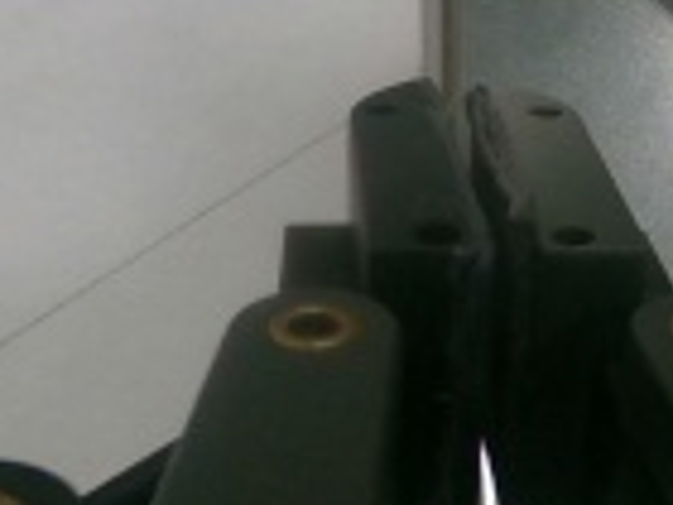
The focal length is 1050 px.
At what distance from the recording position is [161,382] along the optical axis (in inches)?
8.13

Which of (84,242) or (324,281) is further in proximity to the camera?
(84,242)

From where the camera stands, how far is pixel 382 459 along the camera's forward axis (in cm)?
6.7

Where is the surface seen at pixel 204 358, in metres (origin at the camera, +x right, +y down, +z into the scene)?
(-0.026, 0.021, 0.211)

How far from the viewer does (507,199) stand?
93mm

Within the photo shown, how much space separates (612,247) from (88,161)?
177 millimetres

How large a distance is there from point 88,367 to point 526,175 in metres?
0.132

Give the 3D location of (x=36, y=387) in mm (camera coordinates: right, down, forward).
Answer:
(-57, 26, 202)

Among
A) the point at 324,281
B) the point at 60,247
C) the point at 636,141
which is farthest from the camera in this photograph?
the point at 60,247

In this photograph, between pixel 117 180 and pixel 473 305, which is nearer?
pixel 473 305

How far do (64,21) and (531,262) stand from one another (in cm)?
21.4

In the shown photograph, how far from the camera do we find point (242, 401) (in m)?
0.072

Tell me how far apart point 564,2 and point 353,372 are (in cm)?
8.4

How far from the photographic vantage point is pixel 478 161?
104 millimetres

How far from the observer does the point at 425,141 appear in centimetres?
10.6

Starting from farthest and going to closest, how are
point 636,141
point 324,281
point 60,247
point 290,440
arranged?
point 60,247 > point 636,141 > point 324,281 > point 290,440

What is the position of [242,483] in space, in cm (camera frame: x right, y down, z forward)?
(-0.6, 1.4, 6.5)

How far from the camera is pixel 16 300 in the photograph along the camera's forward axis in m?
0.215

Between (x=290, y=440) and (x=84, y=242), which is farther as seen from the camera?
(x=84, y=242)

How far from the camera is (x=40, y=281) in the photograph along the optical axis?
21.8 cm

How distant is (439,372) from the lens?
3.48 inches

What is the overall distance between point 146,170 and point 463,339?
165 mm

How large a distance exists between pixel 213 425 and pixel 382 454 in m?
0.012
